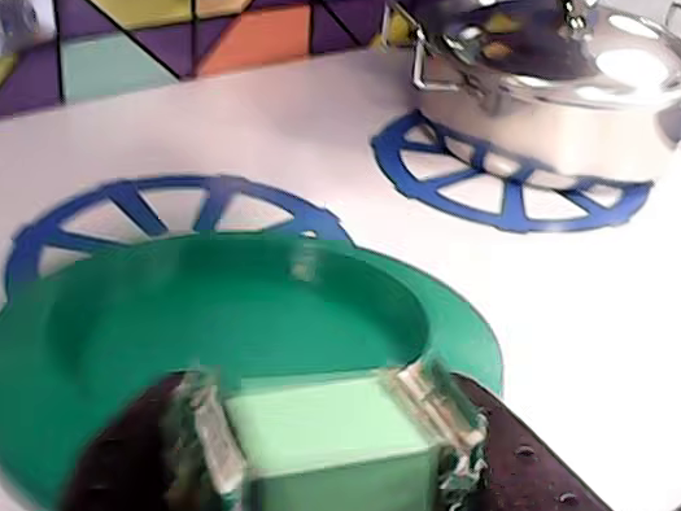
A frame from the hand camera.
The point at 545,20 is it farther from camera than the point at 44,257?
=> yes
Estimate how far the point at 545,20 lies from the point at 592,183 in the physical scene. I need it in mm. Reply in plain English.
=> Around 70 mm.
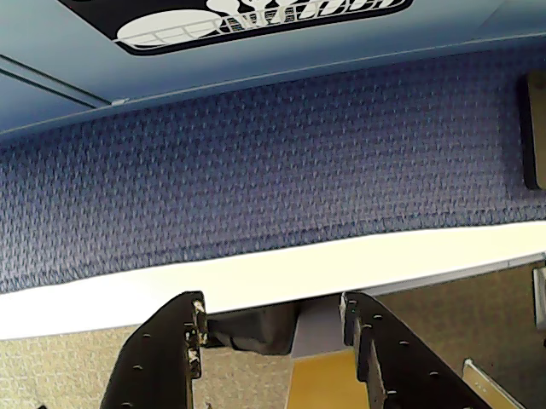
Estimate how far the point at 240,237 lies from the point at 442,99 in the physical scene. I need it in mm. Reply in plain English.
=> Around 135 mm.
